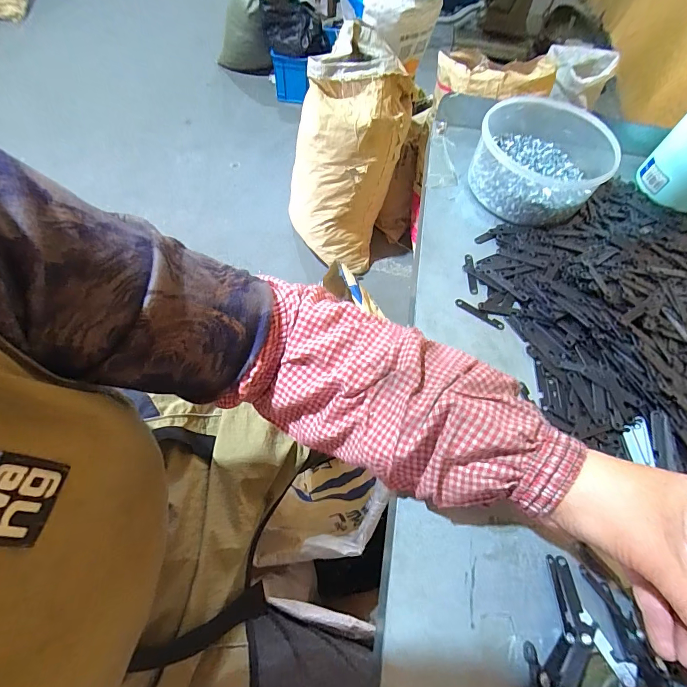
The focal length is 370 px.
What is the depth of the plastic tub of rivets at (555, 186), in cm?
44.7
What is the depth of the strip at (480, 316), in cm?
37.5
